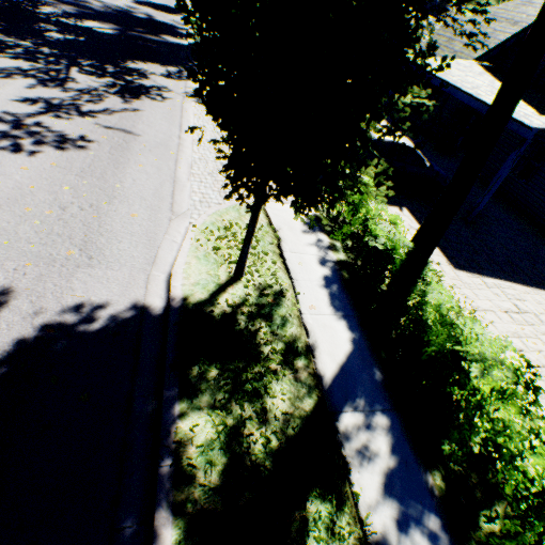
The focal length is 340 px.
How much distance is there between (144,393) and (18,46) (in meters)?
13.5

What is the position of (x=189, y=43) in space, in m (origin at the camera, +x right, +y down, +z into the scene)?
(-4.48, -12.60, 19.24)

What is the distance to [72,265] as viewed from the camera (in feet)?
18.2

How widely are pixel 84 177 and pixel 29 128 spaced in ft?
7.51

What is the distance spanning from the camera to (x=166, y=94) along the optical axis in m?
12.4

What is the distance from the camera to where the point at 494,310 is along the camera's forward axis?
763 cm

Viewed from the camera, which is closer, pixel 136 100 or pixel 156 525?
pixel 156 525

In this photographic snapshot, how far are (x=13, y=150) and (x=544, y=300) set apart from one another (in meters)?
13.0

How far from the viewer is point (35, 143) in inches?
307

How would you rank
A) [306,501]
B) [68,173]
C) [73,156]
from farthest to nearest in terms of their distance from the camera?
1. [73,156]
2. [68,173]
3. [306,501]

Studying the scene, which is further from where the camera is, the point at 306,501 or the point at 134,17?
the point at 134,17

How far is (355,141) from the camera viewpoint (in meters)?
3.54

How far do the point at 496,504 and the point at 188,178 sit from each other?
831 centimetres

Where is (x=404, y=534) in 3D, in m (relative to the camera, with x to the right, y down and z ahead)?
(1.47, 2.91, 3.68)

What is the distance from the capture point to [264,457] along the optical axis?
3951 millimetres

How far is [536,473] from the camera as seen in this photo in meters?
4.69

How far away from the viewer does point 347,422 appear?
453 cm

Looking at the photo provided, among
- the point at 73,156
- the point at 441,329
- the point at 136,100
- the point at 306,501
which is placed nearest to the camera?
the point at 306,501

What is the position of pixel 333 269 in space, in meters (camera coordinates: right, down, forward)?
(1.30, -0.06, 7.03)

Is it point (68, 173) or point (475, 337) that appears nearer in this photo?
point (475, 337)

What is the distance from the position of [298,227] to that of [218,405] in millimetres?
4717

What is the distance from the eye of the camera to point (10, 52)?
11.3 m

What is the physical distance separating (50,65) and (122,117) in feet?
12.5
